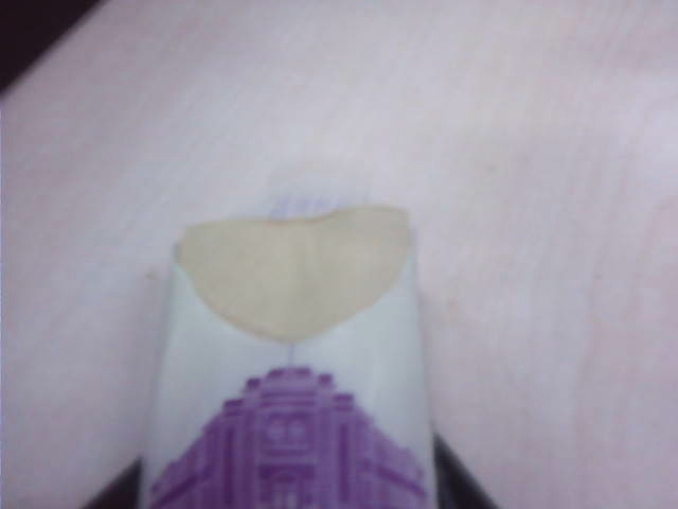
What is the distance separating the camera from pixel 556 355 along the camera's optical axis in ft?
0.384

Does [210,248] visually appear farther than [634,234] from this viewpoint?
No

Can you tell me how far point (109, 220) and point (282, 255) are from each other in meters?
0.068

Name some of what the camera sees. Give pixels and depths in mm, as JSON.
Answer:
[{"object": "cream tissue", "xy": [291, 270], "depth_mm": 95}]

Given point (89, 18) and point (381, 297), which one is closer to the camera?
point (381, 297)

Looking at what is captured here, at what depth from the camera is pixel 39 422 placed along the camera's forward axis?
0.109 m

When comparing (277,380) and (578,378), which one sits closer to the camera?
(277,380)

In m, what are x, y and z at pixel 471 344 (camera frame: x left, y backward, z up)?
(-0.030, -0.118, -0.022)

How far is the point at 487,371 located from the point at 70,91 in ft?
0.522

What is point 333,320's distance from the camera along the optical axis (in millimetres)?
89

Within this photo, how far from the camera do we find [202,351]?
0.086 meters

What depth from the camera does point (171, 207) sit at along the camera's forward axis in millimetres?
139

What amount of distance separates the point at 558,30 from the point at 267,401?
174 millimetres

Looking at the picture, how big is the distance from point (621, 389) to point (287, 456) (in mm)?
83

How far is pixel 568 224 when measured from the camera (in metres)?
0.136

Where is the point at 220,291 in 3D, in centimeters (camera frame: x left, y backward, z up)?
(2.4, -9.2, -0.7)

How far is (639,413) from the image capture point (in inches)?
4.34

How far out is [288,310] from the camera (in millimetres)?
90
